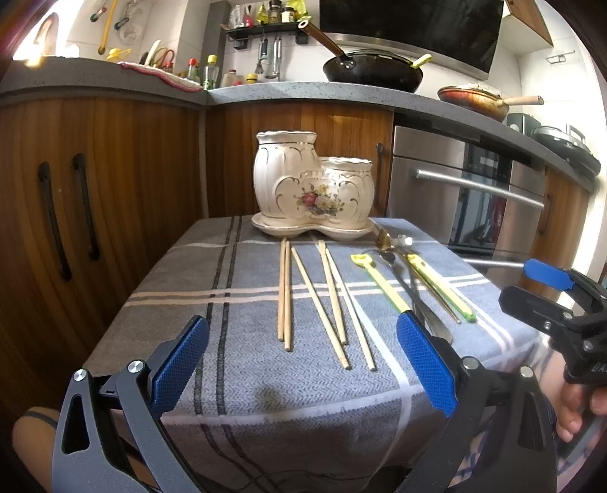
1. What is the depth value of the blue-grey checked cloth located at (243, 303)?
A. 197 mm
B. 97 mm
A
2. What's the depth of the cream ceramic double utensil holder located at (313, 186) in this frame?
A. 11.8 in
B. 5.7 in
A
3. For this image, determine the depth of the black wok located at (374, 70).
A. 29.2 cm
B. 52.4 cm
B
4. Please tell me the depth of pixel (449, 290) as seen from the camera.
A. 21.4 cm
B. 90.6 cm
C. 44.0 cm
A
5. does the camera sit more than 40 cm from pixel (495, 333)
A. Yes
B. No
B
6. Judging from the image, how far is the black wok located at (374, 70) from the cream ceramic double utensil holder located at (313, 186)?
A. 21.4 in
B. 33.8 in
A
